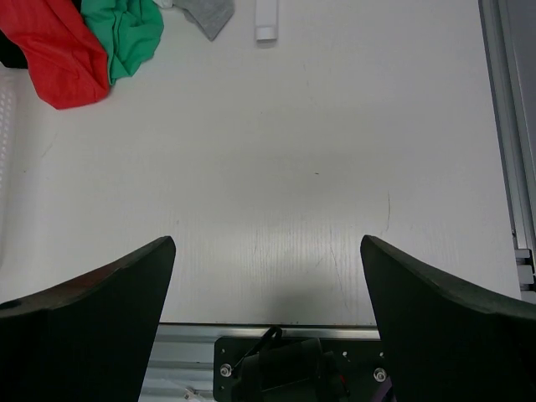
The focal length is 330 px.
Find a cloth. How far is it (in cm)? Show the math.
Location: (127, 27)
Opposite edges: (100, 41), (161, 16)
Size in pixels = √((161 - 100)² + (41 - 16)²) = 66 px
Actual size ≈ 9.7 cm
Depth = focal length × actual size / size in pixels = 330 × 9.7 / 66 = 48.5 cm
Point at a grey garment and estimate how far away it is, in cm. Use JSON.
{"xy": [211, 14], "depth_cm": 47.3}
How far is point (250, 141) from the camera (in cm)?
43.4
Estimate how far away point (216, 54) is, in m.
0.465
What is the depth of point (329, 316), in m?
0.381
